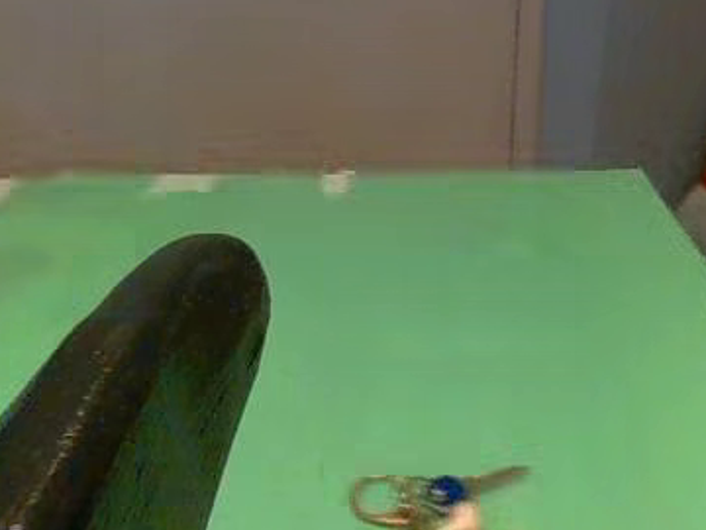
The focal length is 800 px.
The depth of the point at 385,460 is 13.7 inches.
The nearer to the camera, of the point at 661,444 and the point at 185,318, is the point at 185,318.
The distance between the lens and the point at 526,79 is 39.7 inches.
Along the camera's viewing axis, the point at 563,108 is 40.8 inches out.
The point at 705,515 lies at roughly 12.1 inches from the camera.
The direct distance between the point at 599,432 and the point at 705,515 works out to 2.3 inches.
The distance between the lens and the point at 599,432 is 13.8 inches.
